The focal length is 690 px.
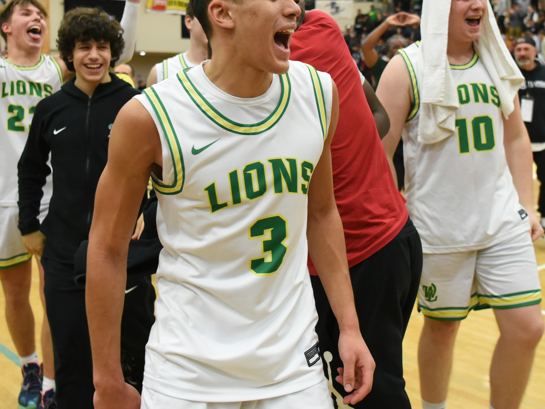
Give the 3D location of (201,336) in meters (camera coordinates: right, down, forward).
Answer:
(-0.17, 0.32, 1.69)

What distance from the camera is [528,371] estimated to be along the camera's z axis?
2.79 meters

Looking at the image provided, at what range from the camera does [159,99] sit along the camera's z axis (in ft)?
5.59

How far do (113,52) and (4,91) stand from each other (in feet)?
2.89

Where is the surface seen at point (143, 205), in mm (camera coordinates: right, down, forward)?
(-482, 5, 2576)

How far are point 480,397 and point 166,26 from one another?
24.2m

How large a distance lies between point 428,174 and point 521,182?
506 millimetres

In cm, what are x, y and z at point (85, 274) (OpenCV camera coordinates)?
(-56, 21, 206)

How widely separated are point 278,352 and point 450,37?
177 cm

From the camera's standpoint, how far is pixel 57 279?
9.45 feet

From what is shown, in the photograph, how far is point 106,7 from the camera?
2545 centimetres

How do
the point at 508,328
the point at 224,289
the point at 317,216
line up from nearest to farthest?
the point at 224,289 → the point at 317,216 → the point at 508,328

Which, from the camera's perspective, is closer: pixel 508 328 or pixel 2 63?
pixel 508 328

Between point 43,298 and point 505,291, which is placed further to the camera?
point 43,298

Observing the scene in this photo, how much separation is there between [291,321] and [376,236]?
60 cm

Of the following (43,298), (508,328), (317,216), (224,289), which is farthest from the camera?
(43,298)

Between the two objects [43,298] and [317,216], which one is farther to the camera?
[43,298]

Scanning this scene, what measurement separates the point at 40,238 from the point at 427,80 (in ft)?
6.00

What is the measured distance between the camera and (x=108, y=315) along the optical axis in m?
1.75

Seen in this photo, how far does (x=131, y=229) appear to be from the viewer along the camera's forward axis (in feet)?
5.79

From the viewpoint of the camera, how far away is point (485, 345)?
4437 millimetres

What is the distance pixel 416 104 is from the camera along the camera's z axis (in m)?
2.83

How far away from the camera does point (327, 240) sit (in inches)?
78.2
